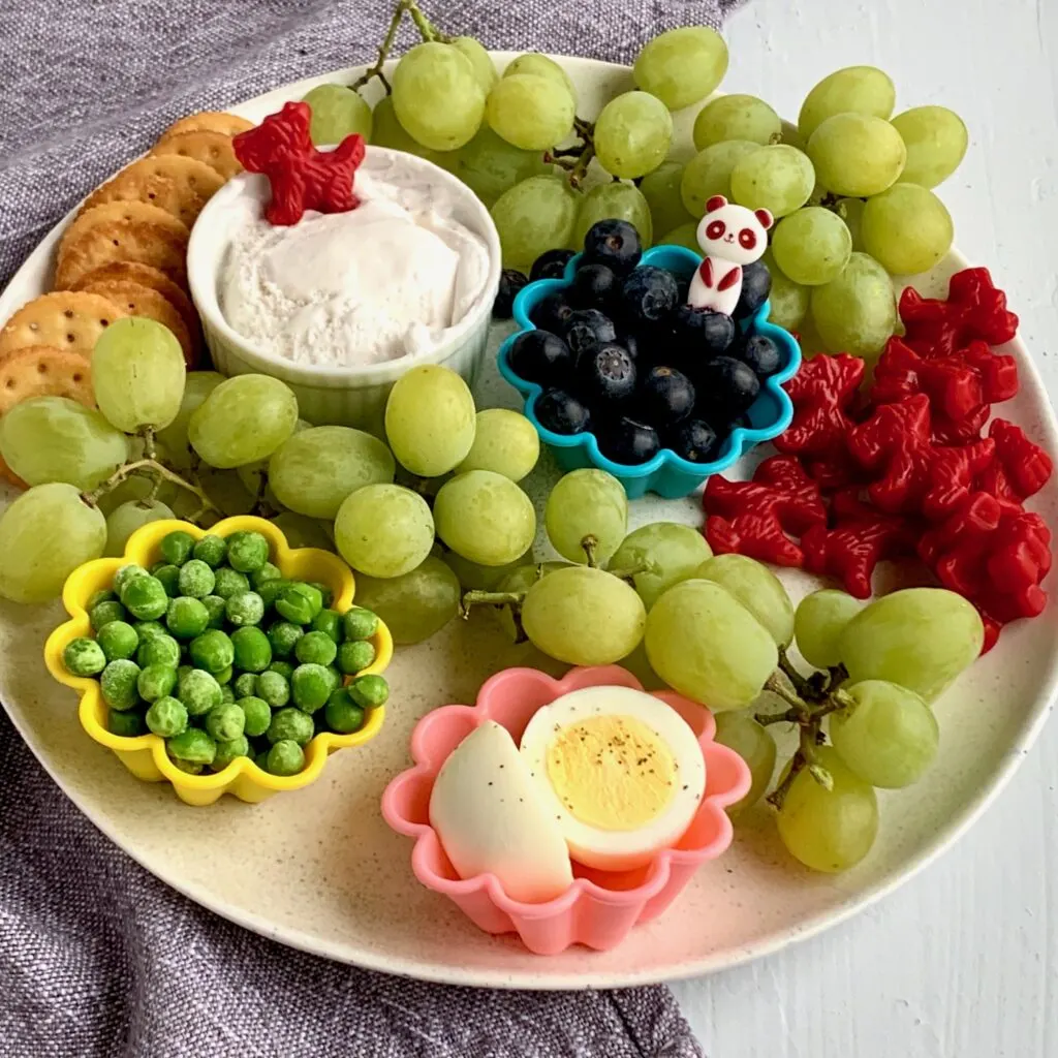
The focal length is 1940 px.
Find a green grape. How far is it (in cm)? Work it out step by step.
Position in the image: (913, 641)
Edge pixels: (840, 651), (983, 629)
Span in pixels = sqrt((983 - 840)^2 + (651 - 629)^2) = 145 px
Real span ≈ 2.9 cm
Distance from the camera = focal length * real span / span in pixels = 1940 * 2.9 / 145 = 38.8 cm
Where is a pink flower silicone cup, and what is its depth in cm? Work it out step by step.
Position in the image: (591, 888)
Edge pixels: (389, 789), (721, 849)
Span in pixels = sqrt((721 - 389)^2 + (849 - 789)^2) = 337 px
Real span ≈ 6.6 cm
Distance from the camera = focal length * real span / span in pixels = 1940 * 6.6 / 337 = 38.0 cm
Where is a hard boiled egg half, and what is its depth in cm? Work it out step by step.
Position in the image: (615, 774)
Edge pixels: (560, 699), (667, 845)
Span in pixels = sqrt((667 - 560)^2 + (845 - 699)^2) = 181 px
Real span ≈ 3.6 cm
Distance from the camera = focal length * real span / span in pixels = 1940 * 3.6 / 181 = 38.6 cm
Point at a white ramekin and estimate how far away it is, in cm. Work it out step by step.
Position in the image: (329, 381)
Edge pixels: (193, 301), (490, 313)
Span in pixels = sqrt((490 - 193)^2 + (313 - 301)^2) = 297 px
Real span ≈ 6.8 cm
Distance from the camera = focal length * real span / span in pixels = 1940 * 6.8 / 297 = 44.4 cm
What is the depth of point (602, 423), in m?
0.44
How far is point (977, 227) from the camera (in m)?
0.55
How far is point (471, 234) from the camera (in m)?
0.46
